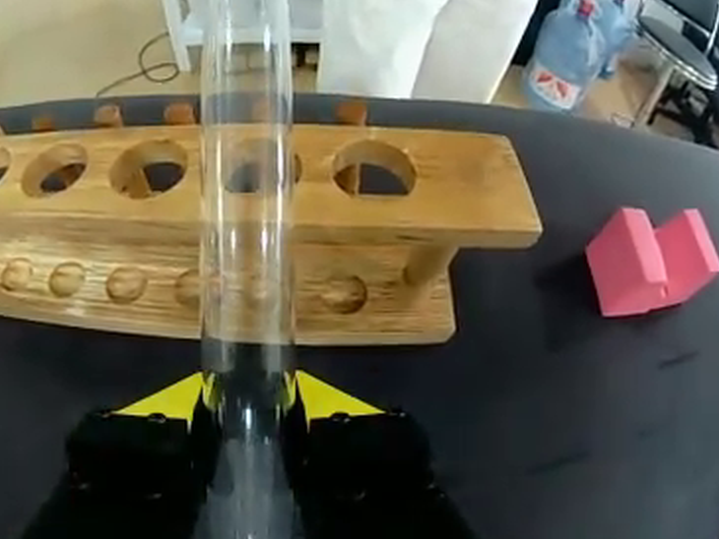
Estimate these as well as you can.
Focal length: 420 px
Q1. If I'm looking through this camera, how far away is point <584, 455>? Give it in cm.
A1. Somewhere near 16.1 cm.

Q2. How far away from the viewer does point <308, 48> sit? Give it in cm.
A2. Roughly 139.3 cm.

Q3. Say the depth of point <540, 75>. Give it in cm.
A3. Somewhere near 138.2 cm.

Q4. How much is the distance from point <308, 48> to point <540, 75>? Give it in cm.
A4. I get 91.2 cm.

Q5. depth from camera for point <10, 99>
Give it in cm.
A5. Close to 122.5 cm.

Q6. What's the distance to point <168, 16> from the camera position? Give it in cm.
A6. About 112.8 cm.

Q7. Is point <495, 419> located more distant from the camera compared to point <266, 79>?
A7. Yes

